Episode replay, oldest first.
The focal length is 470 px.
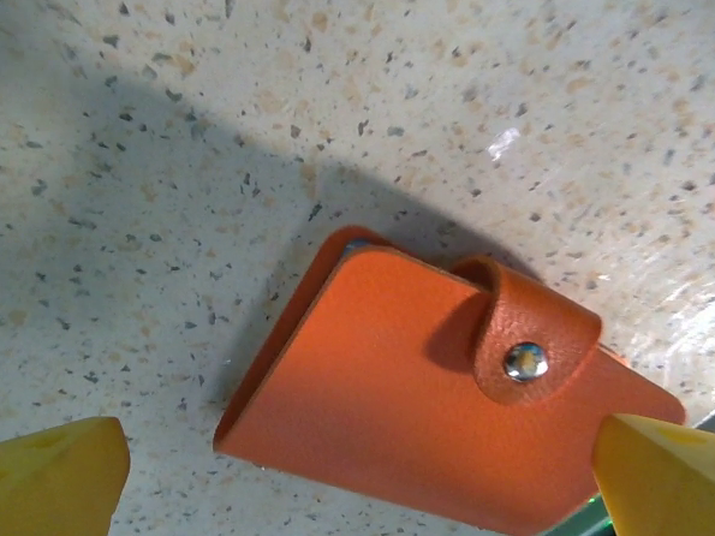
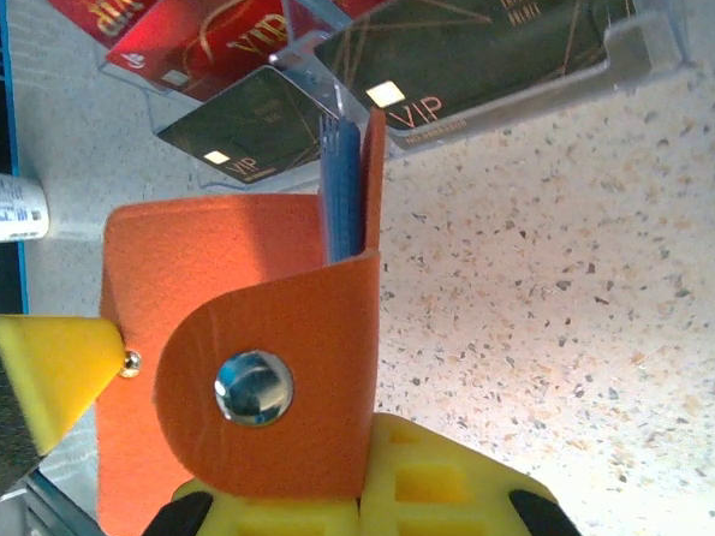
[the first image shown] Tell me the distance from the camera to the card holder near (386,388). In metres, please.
It's roughly 0.114 m from the lens.

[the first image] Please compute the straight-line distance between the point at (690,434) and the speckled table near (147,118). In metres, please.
Approximately 0.116 m.

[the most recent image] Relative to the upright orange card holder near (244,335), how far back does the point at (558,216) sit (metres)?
Around 0.090 m, I think.

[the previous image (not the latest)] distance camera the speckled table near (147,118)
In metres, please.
That's 0.093 m.

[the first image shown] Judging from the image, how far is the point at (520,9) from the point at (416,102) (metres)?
0.027 m or so.

